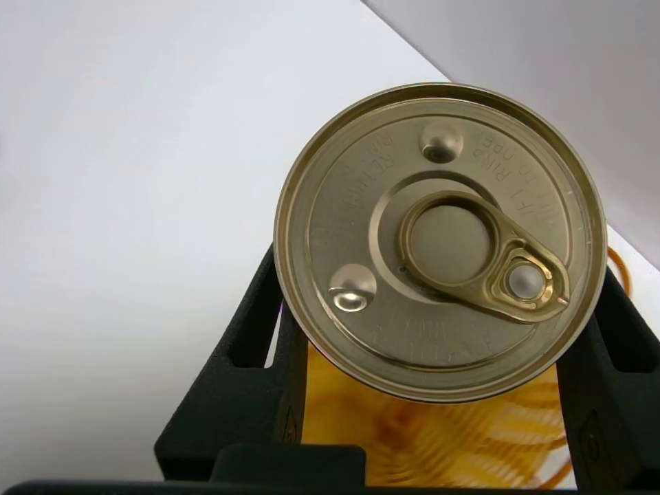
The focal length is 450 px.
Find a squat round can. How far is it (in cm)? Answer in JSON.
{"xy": [438, 245], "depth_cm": 9.0}
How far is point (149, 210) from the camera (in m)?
0.235
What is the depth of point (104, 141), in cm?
24.3
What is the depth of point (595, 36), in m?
0.196
